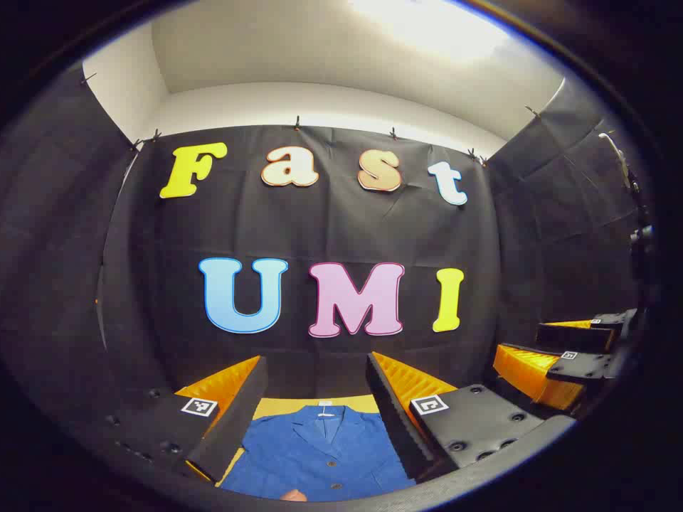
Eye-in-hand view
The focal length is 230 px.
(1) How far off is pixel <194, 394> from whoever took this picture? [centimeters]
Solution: 7.2 cm
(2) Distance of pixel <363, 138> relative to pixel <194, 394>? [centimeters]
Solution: 114.9 cm
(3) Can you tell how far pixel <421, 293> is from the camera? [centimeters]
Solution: 87.7 cm
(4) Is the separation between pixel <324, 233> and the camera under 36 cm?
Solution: no
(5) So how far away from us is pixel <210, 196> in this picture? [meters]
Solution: 0.798 m
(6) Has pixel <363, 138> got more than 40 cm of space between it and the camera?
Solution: yes
